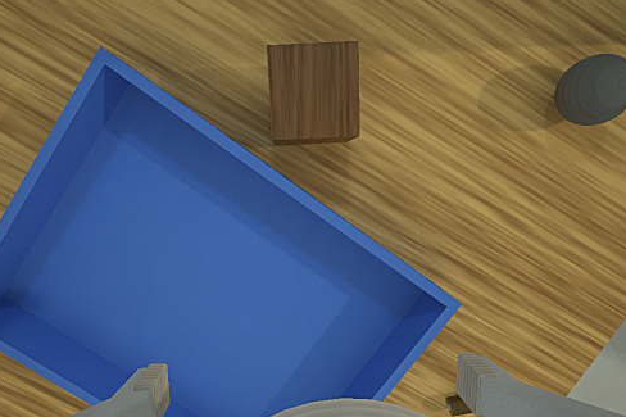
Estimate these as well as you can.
Q1. What's the spacing between the jaw tips and the cube (cm)? Use a full sentence.
A1. The Euclidean distance from the gripper fingertips to the cube is 16 centimetres.

Q2. What distance lies between the ball and the tips of the gripper (cm)? Tell me briefly.
A2. Distance from the fingertips to the ball: 24 centimetres.

Q3. Does the extended centerline of the gripper come within 5 centimetres of the point at (403, 170)? (Y/N)
A3. N.

Q4. After going 6.9 centimetres forward, am I still short of the tray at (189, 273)? (Y/N)
A4. Y.

Q5. hand lined up w/ the tray to within 3.8 centimetres? (Y/N)
A5. N.

Q6. Distance, please: fingertips to the point at (327, 198). Use cm. Use a full sentence.
A6. The distance separating the point at (327, 198) from the fingertips is 17 centimetres.

